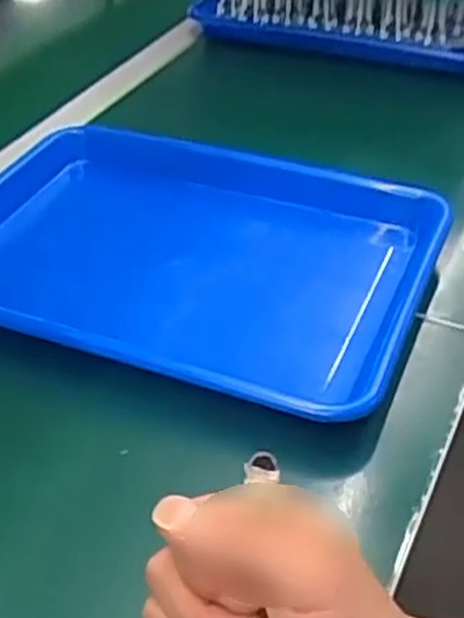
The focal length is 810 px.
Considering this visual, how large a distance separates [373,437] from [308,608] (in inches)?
7.13

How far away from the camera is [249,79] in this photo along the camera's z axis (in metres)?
0.961

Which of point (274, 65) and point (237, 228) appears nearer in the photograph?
point (237, 228)

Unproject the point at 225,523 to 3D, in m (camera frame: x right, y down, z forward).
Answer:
(-0.002, 0.077, 0.284)

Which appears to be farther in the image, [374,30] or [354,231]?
[374,30]

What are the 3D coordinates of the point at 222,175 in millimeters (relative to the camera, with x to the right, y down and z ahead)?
(-8, -104, 646)

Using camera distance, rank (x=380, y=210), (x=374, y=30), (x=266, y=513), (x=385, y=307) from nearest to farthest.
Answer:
1. (x=266, y=513)
2. (x=385, y=307)
3. (x=380, y=210)
4. (x=374, y=30)

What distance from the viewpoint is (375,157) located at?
1.024 m

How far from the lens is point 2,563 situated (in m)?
0.397

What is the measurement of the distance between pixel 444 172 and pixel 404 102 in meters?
0.118

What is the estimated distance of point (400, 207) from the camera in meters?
0.612

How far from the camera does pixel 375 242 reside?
24.75 inches

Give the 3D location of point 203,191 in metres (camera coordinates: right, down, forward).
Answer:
(-0.023, -0.093, 0.654)

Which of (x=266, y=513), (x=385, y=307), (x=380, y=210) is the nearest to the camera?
(x=266, y=513)

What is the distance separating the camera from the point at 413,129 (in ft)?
3.254

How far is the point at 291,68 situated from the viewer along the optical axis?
933mm

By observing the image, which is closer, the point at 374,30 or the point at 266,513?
the point at 266,513

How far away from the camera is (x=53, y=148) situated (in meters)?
0.653

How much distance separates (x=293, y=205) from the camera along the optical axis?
0.631 meters

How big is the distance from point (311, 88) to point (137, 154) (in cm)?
35.9

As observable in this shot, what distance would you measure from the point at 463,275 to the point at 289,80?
0.311 meters

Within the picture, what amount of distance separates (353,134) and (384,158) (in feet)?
0.163

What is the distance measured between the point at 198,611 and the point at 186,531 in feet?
0.121
